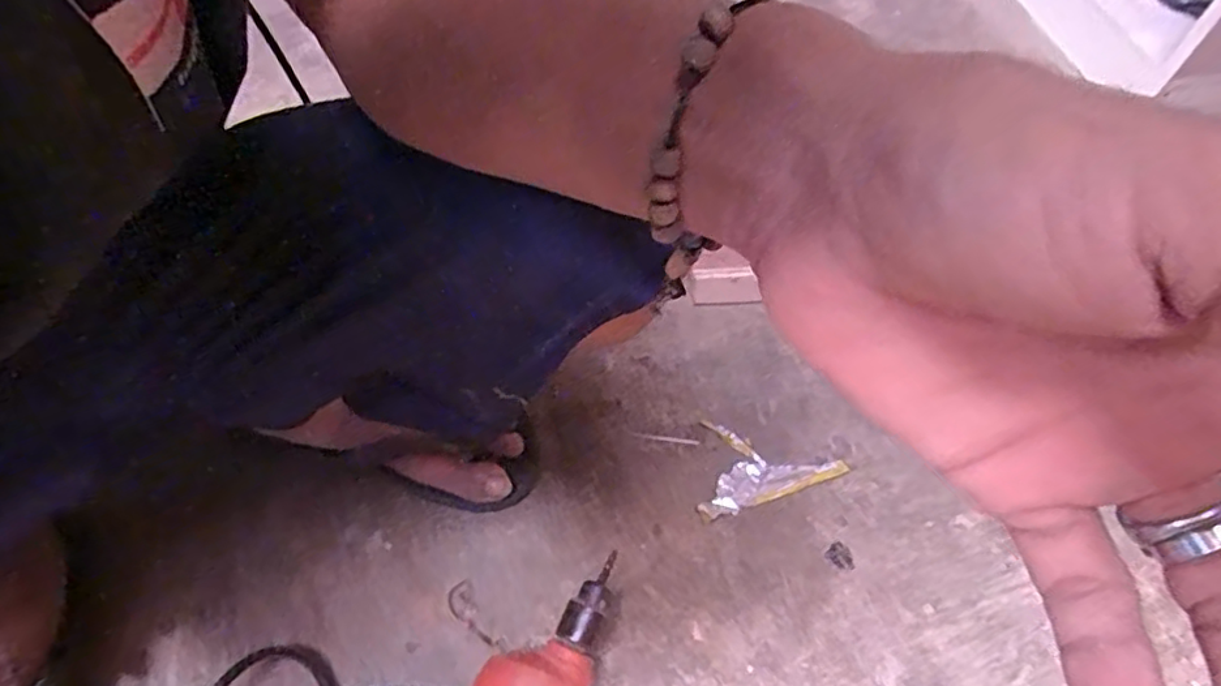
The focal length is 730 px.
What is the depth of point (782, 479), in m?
0.66
